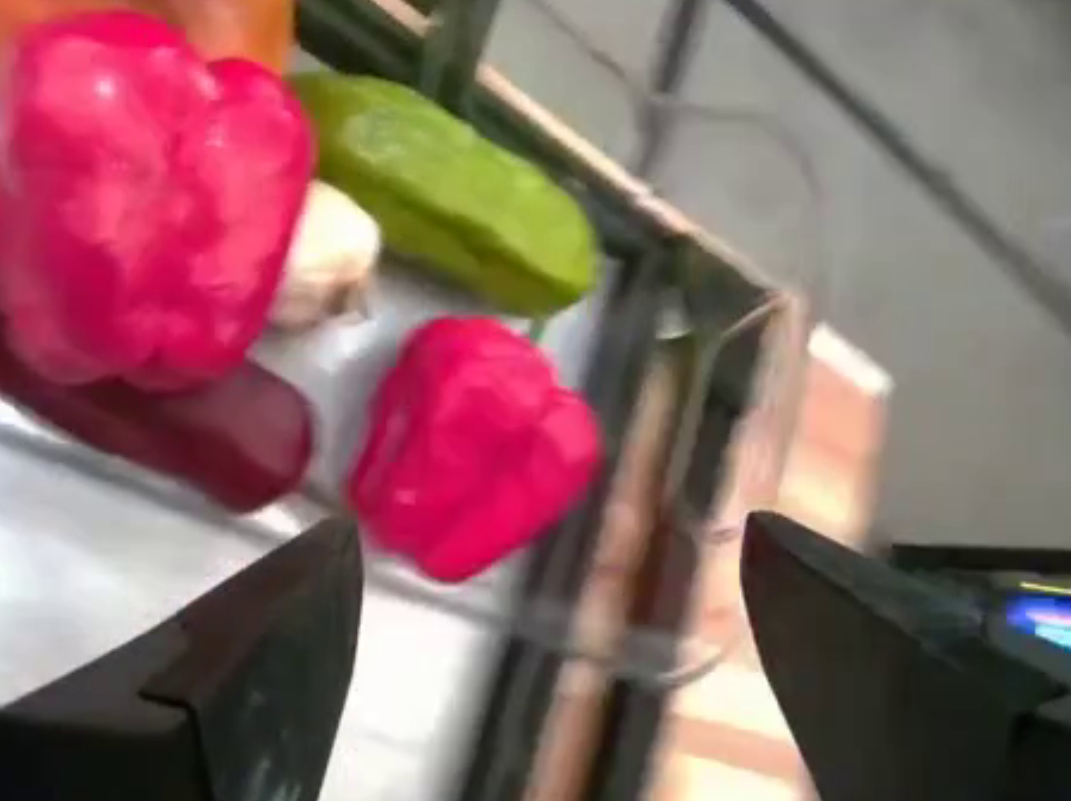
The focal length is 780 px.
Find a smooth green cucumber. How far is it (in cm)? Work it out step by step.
Pixel: (437, 189)
Endpoints: (397, 258), (477, 128)
Span in pixels = sqrt((477 - 397)^2 + (258 - 128)^2) = 153 px
Physical span: about 5.2 cm
Depth = focal length * physical span / span in pixels = 780 * 5.2 / 153 = 26.5 cm
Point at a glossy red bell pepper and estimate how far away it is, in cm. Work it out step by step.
Pixel: (473, 439)
Endpoints: (406, 564), (537, 345)
Span in pixels = sqrt((537 - 406)^2 + (564 - 345)^2) = 255 px
Physical span: about 7.9 cm
Depth = focal length * physical span / span in pixels = 780 * 7.9 / 255 = 24.2 cm
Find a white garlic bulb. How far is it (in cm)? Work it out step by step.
Pixel: (325, 249)
Endpoints: (314, 325), (351, 199)
Span in pixels = sqrt((351 - 314)^2 + (325 - 199)^2) = 131 px
Physical span: about 3.7 cm
Depth = focal length * physical span / span in pixels = 780 * 3.7 / 131 = 22.0 cm
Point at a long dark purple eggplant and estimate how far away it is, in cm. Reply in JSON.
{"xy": [67, 382], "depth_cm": 16.2}
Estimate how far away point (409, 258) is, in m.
0.271
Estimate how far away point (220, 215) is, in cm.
16.2
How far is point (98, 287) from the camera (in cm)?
15.0
